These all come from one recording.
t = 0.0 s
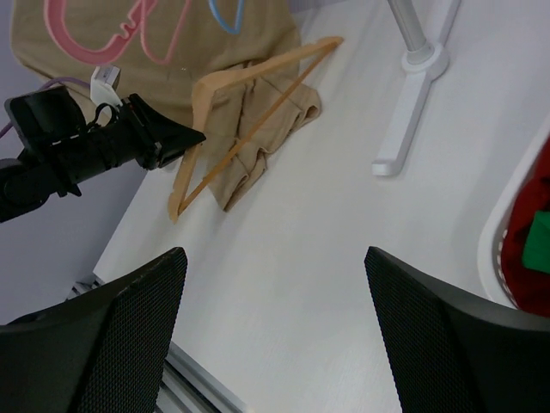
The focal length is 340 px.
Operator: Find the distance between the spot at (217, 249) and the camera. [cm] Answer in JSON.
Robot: {"estimate_cm": 56.0}
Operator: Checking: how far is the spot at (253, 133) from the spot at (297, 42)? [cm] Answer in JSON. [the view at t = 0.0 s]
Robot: {"estimate_cm": 22.7}
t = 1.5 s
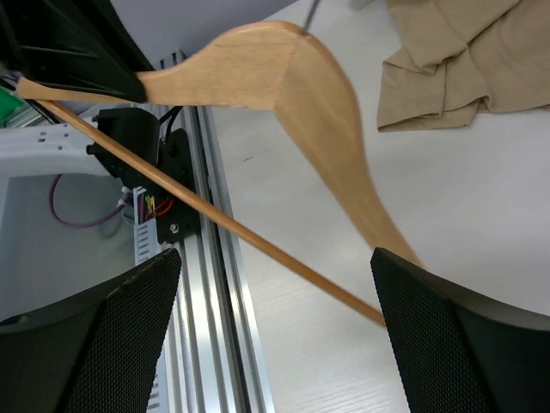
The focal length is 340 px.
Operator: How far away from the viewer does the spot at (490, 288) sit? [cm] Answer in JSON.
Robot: {"estimate_cm": 32.7}
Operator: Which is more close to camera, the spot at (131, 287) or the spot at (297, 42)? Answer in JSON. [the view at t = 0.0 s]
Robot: {"estimate": "spot at (131, 287)"}
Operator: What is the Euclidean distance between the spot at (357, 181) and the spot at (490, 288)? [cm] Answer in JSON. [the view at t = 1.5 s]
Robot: {"estimate_cm": 23.6}
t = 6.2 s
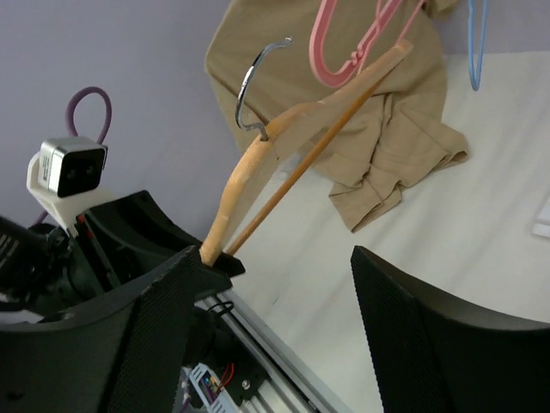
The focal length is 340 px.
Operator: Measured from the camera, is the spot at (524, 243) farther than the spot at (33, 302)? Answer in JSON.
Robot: {"estimate": true}
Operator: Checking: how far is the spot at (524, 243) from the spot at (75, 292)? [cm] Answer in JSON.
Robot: {"estimate_cm": 53.1}
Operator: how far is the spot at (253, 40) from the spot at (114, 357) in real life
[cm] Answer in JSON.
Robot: {"estimate_cm": 56.7}
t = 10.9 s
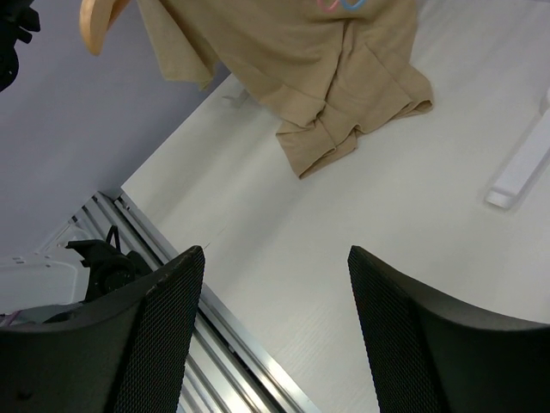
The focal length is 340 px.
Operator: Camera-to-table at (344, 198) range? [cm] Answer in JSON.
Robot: {"estimate_cm": 50.7}
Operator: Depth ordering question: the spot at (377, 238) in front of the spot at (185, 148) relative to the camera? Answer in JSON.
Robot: {"estimate": true}
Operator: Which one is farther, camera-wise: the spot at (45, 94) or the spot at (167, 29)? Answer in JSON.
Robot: {"estimate": "spot at (45, 94)"}
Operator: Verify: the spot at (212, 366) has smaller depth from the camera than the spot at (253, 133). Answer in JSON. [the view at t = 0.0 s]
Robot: {"estimate": true}
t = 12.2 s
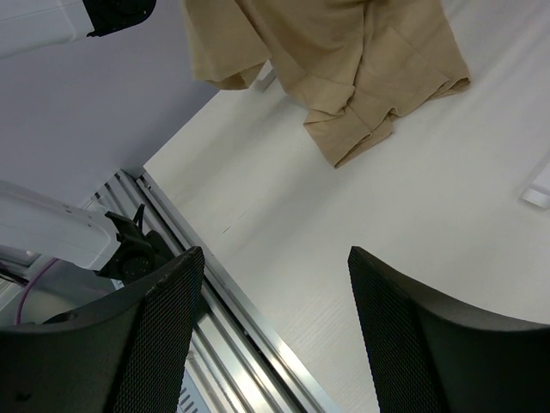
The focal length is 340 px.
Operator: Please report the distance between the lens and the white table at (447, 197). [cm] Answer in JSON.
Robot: {"estimate_cm": 44.3}
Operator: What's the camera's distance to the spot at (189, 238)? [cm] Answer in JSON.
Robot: {"estimate_cm": 57.9}
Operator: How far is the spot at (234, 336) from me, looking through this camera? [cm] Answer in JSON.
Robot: {"estimate_cm": 47.1}
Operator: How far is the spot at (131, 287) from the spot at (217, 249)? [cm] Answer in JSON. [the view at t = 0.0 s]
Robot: {"estimate_cm": 46.9}
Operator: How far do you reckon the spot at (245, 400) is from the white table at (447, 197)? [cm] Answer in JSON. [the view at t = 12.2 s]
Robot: {"estimate_cm": 37.2}
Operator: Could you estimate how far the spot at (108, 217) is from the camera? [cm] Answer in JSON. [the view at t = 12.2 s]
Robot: {"estimate_cm": 45.2}
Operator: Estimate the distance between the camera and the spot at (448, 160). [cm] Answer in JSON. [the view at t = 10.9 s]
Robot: {"estimate_cm": 47.6}
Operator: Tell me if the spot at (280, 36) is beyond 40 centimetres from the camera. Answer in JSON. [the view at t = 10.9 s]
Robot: {"estimate": true}
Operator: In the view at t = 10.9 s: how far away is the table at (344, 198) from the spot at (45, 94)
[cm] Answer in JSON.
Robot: {"estimate_cm": 53.5}
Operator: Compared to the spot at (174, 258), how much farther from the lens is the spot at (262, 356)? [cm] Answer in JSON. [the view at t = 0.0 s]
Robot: {"estimate_cm": 29.9}
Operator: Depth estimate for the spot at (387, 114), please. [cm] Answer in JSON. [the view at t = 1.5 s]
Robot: {"estimate_cm": 43.1}
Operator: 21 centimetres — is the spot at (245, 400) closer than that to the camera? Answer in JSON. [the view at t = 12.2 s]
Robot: {"estimate": false}
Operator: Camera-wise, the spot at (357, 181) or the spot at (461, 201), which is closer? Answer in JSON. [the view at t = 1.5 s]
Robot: {"estimate": "spot at (357, 181)"}
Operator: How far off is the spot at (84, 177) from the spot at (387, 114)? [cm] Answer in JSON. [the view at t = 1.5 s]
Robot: {"estimate_cm": 55.5}
